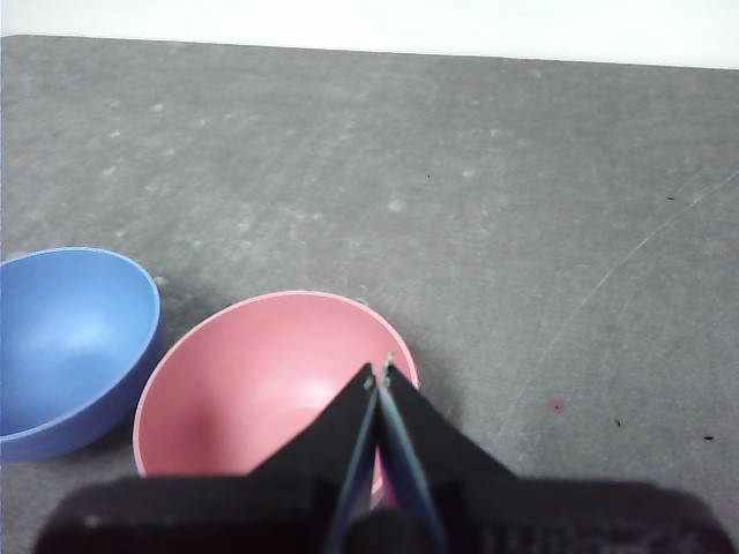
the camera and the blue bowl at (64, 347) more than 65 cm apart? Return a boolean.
false

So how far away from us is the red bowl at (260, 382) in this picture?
The distance between the lens and the red bowl at (260, 382) is 34.1 cm.

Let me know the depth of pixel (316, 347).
Along the camera's viewing axis, pixel (316, 347) is 34.3 cm out.

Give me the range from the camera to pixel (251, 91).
In this image, the depth of pixel (251, 91) is roughly 68.6 cm.

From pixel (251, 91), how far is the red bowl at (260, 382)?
The straight-line distance between pixel (251, 91) and the red bowl at (260, 382) is 47.3 cm.

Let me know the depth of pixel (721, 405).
Looking through the camera, pixel (721, 405) is about 33.7 cm away.

